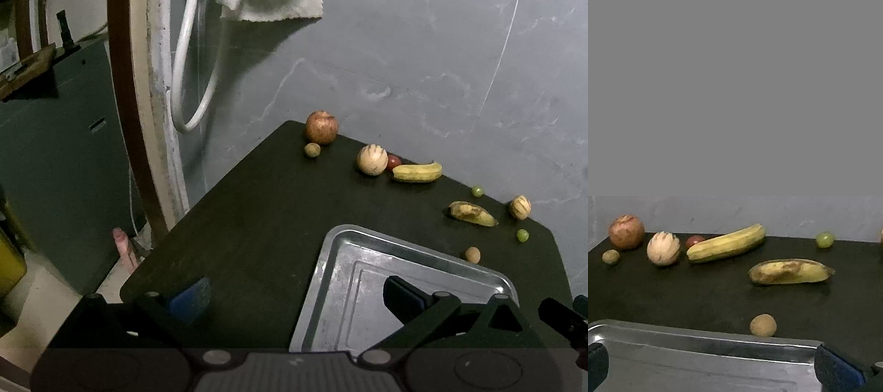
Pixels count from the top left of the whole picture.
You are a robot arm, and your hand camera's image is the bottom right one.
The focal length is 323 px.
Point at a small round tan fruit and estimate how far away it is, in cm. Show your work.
Location: (763, 325)
Opposite edges: (749, 325), (777, 325)
Size in pixels = 777 − 749 = 28 px
Physical size ≈ 2.8 cm
Depth = focal length × physical size ÷ size in pixels = 323 × 2.8 ÷ 28 = 32.3 cm
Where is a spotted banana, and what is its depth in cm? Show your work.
Location: (790, 271)
Opposite edges: (748, 273), (833, 270)
Size in pixels = √((833 − 748)² + (273 − 270)²) = 85 px
Physical size ≈ 10.7 cm
Depth = focal length × physical size ÷ size in pixels = 323 × 10.7 ÷ 85 = 40.7 cm
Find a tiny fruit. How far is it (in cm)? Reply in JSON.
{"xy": [611, 256], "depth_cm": 53.2}
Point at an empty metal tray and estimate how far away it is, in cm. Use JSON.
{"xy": [708, 344], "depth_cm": 32.8}
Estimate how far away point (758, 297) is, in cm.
39.7
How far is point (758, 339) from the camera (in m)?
0.315
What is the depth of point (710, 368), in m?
0.310
